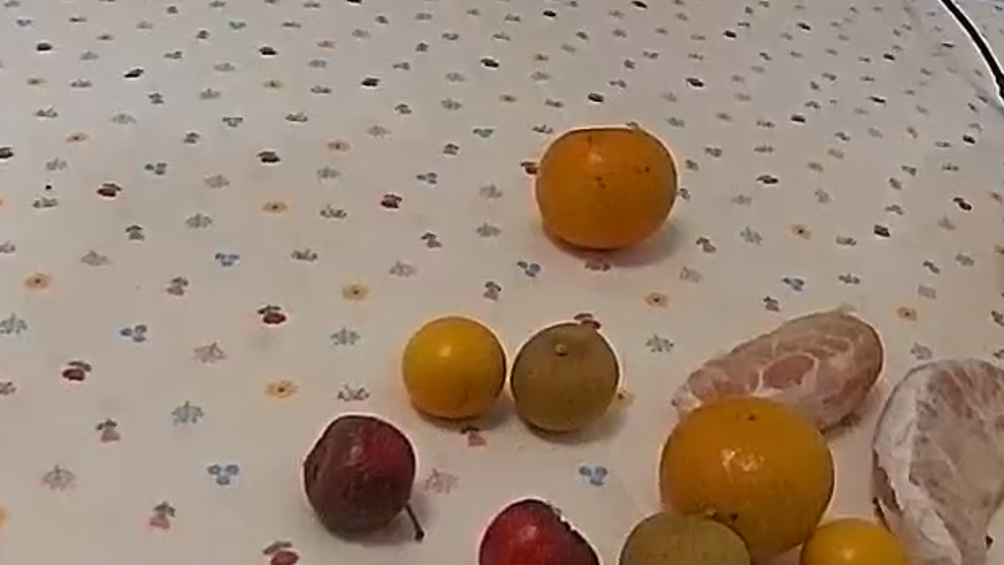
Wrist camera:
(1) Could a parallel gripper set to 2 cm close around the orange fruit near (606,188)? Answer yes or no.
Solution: No
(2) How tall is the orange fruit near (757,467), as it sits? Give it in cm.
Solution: Around 3.3 cm
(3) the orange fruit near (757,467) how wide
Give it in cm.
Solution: Around 3.9 cm
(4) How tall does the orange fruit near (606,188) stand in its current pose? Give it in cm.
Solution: Around 3.6 cm
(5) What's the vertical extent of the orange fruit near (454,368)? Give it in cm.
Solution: Around 2.2 cm
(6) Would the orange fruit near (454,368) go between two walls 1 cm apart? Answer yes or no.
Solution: No
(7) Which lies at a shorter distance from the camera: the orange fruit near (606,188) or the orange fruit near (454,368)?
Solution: The orange fruit near (454,368)
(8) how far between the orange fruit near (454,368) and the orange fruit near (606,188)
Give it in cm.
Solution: Around 9.2 cm
